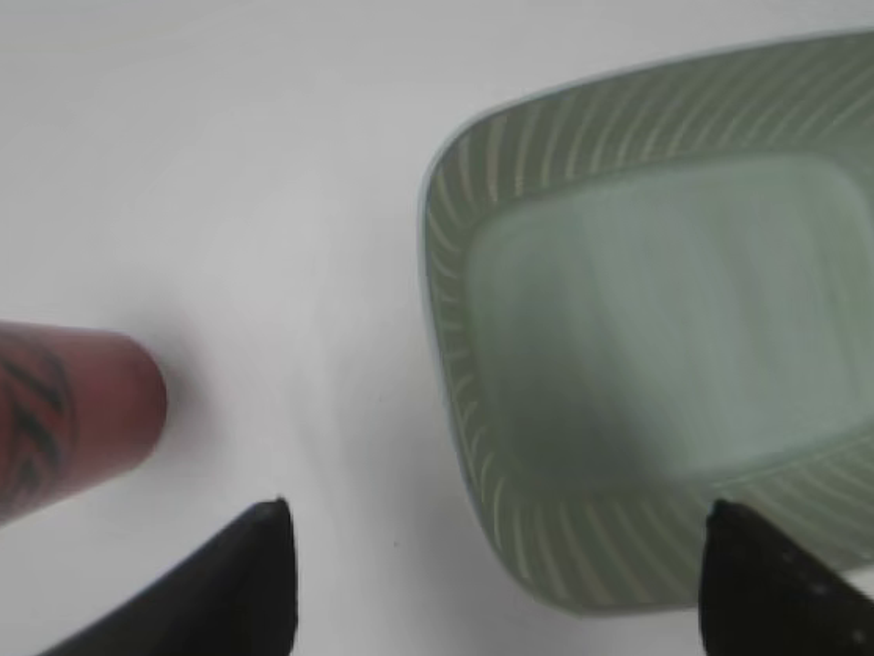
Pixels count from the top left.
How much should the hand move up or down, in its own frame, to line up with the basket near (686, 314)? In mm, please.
down by 20 millimetres

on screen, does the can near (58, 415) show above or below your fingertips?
above

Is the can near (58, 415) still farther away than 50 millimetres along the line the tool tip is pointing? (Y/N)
Y

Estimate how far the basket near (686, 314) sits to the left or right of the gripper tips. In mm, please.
right by 77 millimetres

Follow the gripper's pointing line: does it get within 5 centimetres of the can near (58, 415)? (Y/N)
N

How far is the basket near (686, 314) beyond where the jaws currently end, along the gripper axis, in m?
0.195 metres

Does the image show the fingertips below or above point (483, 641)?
above

